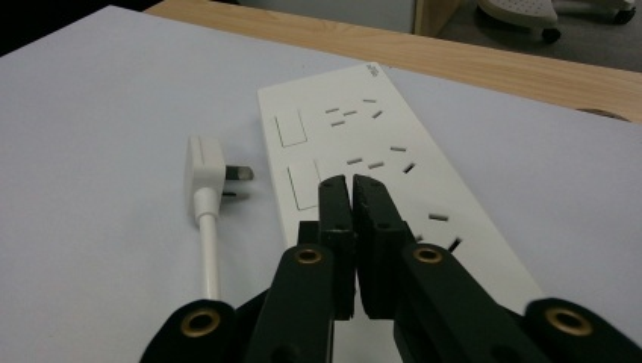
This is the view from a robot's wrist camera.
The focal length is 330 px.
Q1. How far from the camera would you say the white power strip at pixel [364, 144] is?
1) 0.253 m
2) 0.172 m
A1. 2

Q2. Depth of the spot at pixel [412, 189] from the viewer?
1) 0.233 m
2) 0.150 m
A2. 2

Q3. Not the pixel distance, the real one: how far is the white power strip at pixel [364, 144] from the spot at pixel [339, 235]?
1) 0.103 m
2) 0.066 m
A3. 1

Q4. Does the camera see the spot at pixel [94, 333] at a greater distance than the spot at pixel [56, 161]?
1) No
2) Yes
A4. 1

Q5. The spot at pixel [164, 55] — depth?
1) 0.546 m
2) 0.325 m
A5. 2

